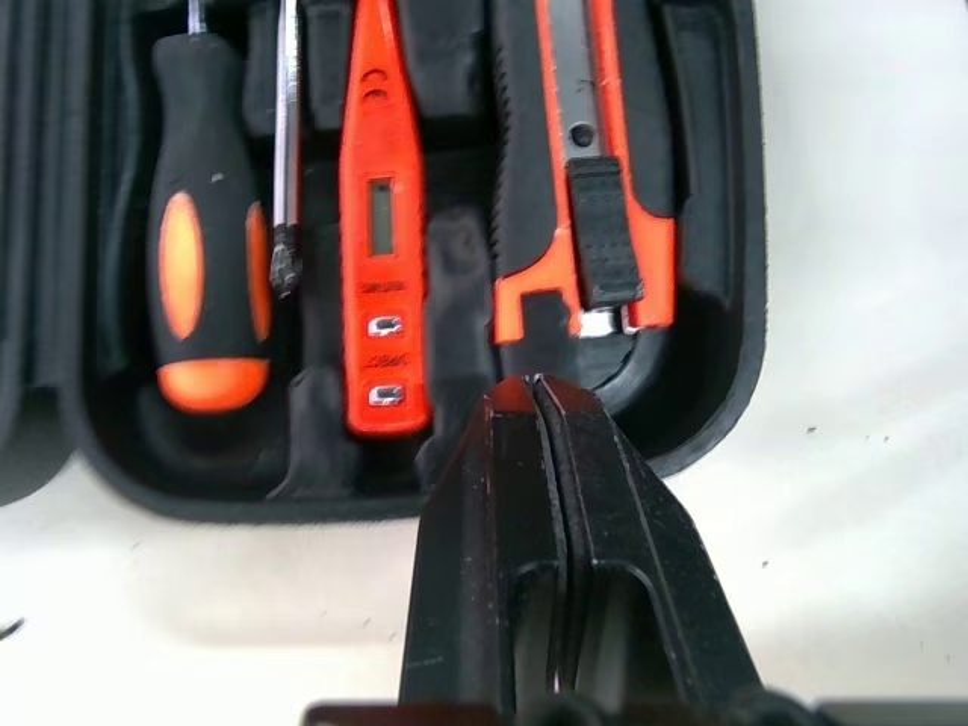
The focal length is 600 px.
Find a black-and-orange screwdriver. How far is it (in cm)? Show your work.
Location: (209, 298)
Edges: (151, 210), (259, 203)
Apparent size = sqrt((259 - 151)^2 + (210 - 203)^2) = 108 px
Physical size: about 2.2 cm
Distance from the camera = focal length * physical size / apparent size = 600 * 2.2 / 108 = 12.2 cm
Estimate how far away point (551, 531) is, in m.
0.062
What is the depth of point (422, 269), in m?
0.124
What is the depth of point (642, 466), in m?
0.073
